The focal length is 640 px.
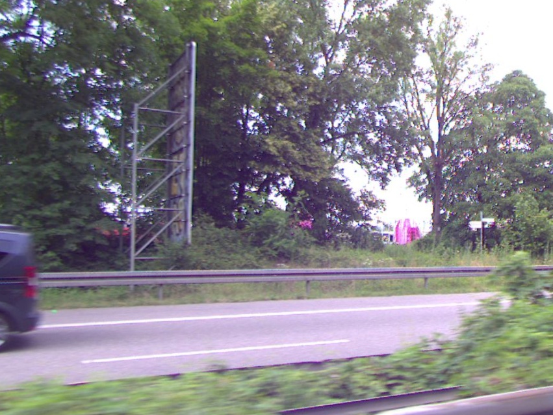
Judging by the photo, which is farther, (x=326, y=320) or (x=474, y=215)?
(x=474, y=215)

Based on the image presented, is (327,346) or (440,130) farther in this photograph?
(440,130)

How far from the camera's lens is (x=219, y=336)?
1075cm

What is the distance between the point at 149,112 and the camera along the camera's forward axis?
21169 mm

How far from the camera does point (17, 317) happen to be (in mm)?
9969

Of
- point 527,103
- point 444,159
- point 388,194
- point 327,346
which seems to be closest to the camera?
point 327,346

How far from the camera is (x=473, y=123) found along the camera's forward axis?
4360 cm

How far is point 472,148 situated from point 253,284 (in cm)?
2854

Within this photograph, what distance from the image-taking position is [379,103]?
24.7 m

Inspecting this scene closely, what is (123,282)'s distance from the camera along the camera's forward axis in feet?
34.8

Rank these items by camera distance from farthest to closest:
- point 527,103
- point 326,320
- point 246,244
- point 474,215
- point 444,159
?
point 444,159
point 527,103
point 474,215
point 246,244
point 326,320

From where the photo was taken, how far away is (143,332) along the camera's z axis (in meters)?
11.3

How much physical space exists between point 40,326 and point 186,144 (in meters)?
8.12

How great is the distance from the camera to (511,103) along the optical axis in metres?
43.3

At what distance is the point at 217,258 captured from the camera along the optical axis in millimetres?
19328

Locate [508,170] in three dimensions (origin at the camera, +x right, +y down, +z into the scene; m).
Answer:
(15.37, -2.40, 40.87)

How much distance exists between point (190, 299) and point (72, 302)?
219 inches

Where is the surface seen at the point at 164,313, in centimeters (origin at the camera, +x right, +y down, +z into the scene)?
(-220, 206, 1331)

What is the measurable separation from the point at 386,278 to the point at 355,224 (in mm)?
9458

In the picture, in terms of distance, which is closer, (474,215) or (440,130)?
(474,215)

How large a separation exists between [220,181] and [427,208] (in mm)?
24667

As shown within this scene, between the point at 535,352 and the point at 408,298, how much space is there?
1276 centimetres

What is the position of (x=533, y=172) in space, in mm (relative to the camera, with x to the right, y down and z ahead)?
(16891, -2233, 40186)
